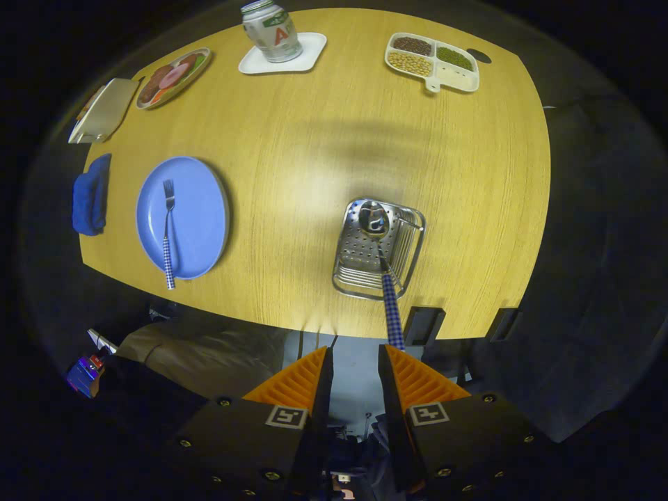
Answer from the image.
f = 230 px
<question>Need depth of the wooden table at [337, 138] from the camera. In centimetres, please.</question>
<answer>27.7 centimetres</answer>
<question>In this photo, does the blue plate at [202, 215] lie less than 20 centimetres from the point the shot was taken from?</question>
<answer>nope</answer>
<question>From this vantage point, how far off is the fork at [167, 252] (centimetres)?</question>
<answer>29.7 centimetres</answer>
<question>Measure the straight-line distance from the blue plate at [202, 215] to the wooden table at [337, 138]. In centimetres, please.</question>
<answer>23.5 centimetres</answer>
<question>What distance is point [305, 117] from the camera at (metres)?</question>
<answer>0.271 metres</answer>
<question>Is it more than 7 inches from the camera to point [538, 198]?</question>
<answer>yep</answer>
